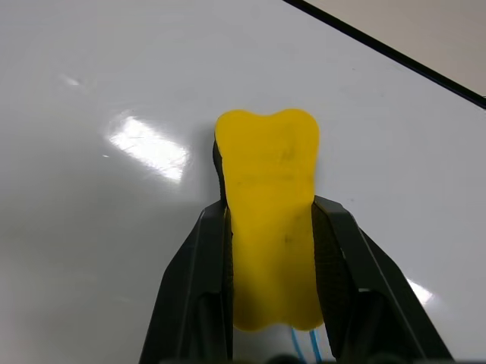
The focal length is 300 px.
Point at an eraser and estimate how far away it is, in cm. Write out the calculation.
Location: (269, 228)
Opposite edges: (266, 115), (271, 324)
Size in pixels = sqrt((271 - 266)^2 + (324 - 115)^2) = 209 px
Real size: about 6.5 cm
Distance = focal length * real size / size in pixels = 300 * 6.5 / 209 = 9.3 cm
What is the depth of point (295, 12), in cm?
13.2
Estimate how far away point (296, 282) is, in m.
0.088
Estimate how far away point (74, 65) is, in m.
0.115
